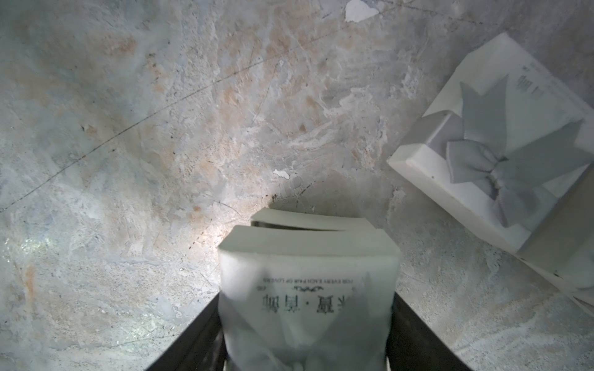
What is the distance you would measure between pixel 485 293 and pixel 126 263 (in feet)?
0.881

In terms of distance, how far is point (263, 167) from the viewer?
15.0 centimetres

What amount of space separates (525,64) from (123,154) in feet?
0.813

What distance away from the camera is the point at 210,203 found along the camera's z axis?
153 mm

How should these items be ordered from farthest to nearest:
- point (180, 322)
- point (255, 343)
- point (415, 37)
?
1. point (180, 322)
2. point (415, 37)
3. point (255, 343)

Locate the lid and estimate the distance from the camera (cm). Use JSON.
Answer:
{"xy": [305, 256], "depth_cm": 8.0}

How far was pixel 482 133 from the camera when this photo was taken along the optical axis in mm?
104

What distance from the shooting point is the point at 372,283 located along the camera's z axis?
0.262ft

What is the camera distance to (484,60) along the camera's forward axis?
0.340 feet

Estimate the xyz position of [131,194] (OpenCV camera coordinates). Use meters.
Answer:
(-0.127, 0.008, 0.155)

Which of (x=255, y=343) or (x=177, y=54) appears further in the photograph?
(x=177, y=54)

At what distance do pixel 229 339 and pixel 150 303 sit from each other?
123mm

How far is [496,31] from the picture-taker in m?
0.136

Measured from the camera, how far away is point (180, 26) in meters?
0.144

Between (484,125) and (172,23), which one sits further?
(172,23)

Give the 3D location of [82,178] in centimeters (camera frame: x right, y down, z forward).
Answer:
(-16.4, -0.3, 15.5)

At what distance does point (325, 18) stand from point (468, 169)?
0.404ft

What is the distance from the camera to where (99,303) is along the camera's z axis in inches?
6.41
